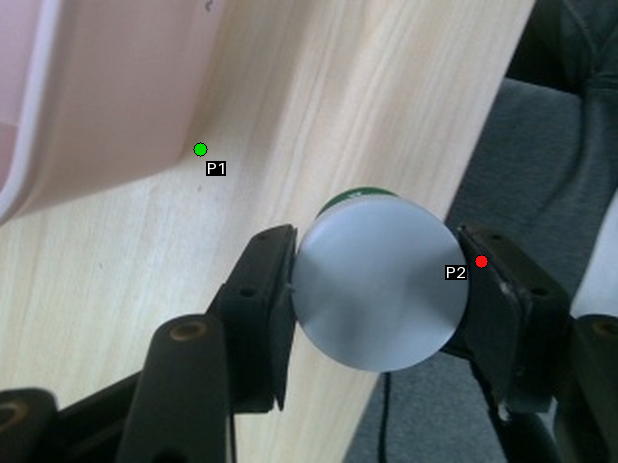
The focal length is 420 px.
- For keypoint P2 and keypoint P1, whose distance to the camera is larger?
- When keypoint P2 and keypoint P1 are compared by camera distance, the farther is keypoint P1.
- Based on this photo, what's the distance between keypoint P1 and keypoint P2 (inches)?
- The 3D distance between keypoint P1 and keypoint P2 comes to 6.3 in.
